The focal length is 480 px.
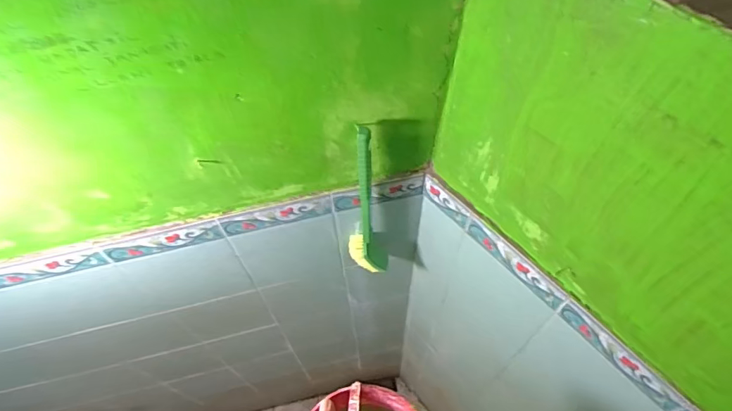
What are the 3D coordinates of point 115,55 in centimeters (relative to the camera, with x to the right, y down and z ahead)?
(-28.1, -16.9, 54.3)

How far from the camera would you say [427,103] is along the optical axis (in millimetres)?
726

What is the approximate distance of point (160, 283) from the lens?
1.09 m

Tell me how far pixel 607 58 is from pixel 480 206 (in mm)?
364

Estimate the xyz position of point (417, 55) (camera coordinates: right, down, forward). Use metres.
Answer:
(0.066, -0.195, 0.630)

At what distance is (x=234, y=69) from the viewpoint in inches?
23.05

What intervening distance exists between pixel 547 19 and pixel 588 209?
245 mm

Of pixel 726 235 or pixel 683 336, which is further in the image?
pixel 683 336

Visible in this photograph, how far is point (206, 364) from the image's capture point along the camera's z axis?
5.137 feet

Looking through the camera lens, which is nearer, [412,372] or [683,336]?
[683,336]

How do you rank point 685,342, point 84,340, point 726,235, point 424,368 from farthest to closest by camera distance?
point 424,368 > point 84,340 > point 685,342 > point 726,235

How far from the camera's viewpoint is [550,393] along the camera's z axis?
1013 millimetres

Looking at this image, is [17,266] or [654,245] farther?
[17,266]

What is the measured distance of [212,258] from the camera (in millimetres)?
981

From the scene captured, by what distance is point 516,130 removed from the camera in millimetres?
638

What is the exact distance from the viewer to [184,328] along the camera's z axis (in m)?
1.35

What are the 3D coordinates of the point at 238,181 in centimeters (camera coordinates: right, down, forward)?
(-20.6, -3.8, 78.4)

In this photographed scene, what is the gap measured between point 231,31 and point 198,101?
12.0 centimetres

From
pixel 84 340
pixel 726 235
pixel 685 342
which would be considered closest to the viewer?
pixel 726 235

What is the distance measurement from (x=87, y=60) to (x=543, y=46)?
0.50 metres

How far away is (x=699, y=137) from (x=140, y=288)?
3.525ft

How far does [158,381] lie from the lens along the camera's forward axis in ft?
5.40

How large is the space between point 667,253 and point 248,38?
0.54m
